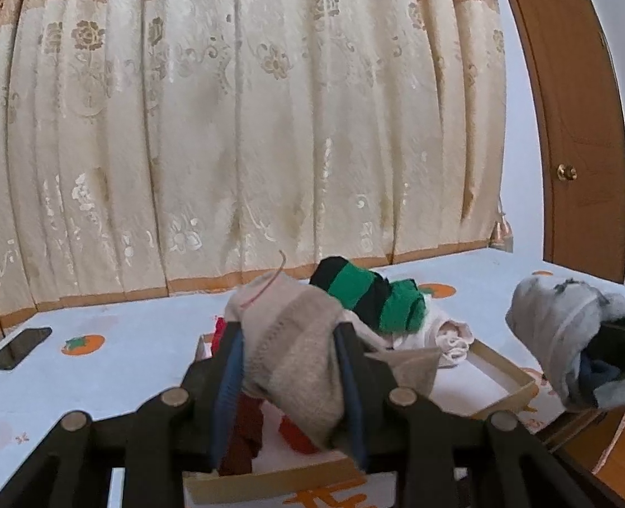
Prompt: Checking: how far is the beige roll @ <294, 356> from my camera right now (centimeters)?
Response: 10.5 centimeters, roughly.

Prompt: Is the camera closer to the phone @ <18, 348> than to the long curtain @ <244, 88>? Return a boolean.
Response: True

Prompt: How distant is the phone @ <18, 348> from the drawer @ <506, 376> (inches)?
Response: Approximately 28.4 inches.

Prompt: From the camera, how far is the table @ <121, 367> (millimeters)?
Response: Its depth is about 393 millimeters.

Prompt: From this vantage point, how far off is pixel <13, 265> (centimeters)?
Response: Depth: 54.6 centimeters.

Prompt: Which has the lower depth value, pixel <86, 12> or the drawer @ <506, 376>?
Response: The drawer @ <506, 376> is closer.

